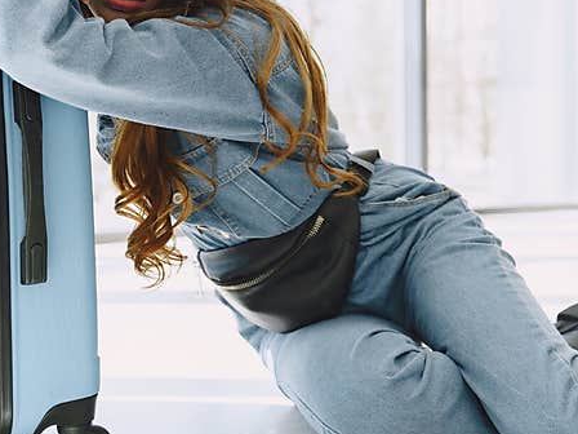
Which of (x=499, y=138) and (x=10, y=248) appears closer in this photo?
(x=10, y=248)

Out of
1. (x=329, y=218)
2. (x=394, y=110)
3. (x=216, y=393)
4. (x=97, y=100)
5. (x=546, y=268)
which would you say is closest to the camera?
(x=97, y=100)

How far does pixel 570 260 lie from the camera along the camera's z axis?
279 centimetres

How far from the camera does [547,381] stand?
3.34 feet

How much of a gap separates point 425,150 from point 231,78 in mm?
2984

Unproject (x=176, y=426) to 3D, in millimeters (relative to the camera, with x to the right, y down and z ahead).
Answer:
(-135, 250, 1216)

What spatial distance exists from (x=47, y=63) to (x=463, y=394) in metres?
0.54

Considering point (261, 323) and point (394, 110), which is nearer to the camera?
point (261, 323)

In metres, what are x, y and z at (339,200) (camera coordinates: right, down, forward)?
(0.06, -0.02, 1.11)

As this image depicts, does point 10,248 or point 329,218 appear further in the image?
point 329,218

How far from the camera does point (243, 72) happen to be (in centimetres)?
102

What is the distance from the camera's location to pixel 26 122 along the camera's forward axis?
0.93m

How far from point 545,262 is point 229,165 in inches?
72.2

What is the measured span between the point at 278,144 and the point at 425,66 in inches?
117

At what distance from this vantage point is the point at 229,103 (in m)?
1.00

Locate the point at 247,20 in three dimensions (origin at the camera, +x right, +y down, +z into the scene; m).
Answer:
(-0.04, -0.21, 1.06)

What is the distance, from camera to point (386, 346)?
1056mm

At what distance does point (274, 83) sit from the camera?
1.06 m

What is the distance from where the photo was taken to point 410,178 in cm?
121

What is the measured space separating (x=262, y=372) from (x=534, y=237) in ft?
6.79

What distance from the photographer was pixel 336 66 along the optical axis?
3.72 meters

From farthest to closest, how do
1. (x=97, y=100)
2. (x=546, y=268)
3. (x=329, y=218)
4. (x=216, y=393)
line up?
(x=546, y=268)
(x=216, y=393)
(x=329, y=218)
(x=97, y=100)

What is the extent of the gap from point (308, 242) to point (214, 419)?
30 centimetres
